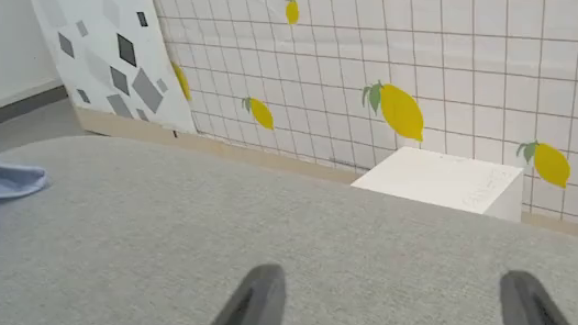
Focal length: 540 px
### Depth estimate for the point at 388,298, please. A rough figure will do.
0.24 m

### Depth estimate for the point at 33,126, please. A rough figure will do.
1.88 m

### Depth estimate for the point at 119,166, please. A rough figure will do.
0.47 m

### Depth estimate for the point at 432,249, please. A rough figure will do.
0.27 m

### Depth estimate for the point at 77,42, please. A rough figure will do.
1.50 m

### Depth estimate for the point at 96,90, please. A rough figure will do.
1.57 m

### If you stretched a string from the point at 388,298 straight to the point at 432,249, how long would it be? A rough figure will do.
0.05 m

